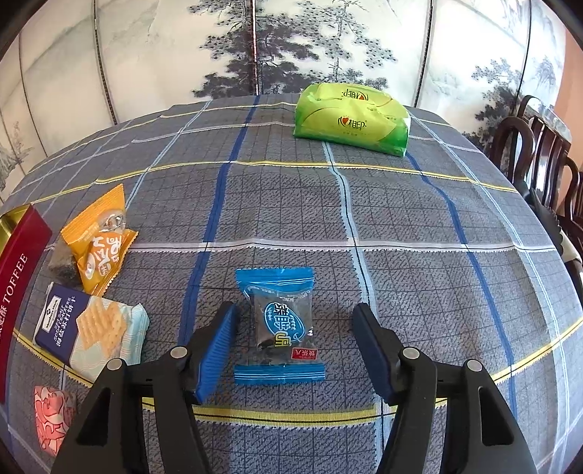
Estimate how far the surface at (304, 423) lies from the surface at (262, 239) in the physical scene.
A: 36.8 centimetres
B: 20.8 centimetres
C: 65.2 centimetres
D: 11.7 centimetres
D
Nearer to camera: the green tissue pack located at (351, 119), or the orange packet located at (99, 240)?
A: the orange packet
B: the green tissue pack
A
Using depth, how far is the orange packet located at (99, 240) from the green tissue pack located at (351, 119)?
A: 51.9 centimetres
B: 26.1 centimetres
B
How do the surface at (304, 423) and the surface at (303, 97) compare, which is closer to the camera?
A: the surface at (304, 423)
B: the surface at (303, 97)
A
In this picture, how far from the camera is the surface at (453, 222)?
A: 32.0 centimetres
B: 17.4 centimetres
B
